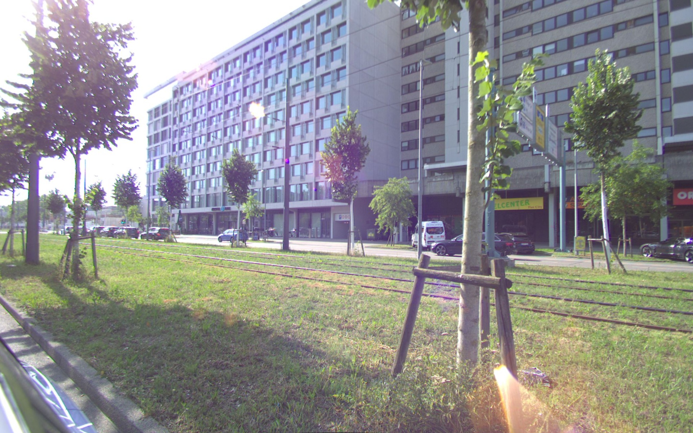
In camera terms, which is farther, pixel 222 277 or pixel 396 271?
pixel 396 271

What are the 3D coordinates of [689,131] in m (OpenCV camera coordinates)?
(30.50, -7.15, 31.48)

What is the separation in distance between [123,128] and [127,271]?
4497 mm

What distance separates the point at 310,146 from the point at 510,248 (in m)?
34.7

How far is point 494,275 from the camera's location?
408 inches

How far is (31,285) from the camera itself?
8068 mm

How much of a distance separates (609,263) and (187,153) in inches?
2915

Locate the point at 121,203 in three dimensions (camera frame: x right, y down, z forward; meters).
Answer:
(-22.57, -1.19, 37.04)

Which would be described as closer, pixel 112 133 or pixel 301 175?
pixel 112 133

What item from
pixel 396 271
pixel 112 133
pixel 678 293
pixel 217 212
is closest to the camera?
pixel 678 293

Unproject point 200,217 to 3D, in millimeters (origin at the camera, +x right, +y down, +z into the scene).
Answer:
(-28498, 403, 72791)

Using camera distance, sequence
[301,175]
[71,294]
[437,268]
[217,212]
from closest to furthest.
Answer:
[71,294] < [437,268] < [301,175] < [217,212]

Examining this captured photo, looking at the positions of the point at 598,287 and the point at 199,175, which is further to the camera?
the point at 199,175

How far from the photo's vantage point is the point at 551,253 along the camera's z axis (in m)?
24.9

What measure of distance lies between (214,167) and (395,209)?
4487 cm

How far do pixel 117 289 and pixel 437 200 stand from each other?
3916 centimetres

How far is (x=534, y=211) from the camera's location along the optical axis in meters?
36.1

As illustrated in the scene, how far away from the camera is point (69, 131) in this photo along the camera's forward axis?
8.76 m

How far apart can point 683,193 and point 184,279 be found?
3213 cm

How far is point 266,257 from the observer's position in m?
16.8

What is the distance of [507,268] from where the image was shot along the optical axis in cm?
1255

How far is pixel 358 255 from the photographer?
17.3 m

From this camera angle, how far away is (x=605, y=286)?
8399 mm
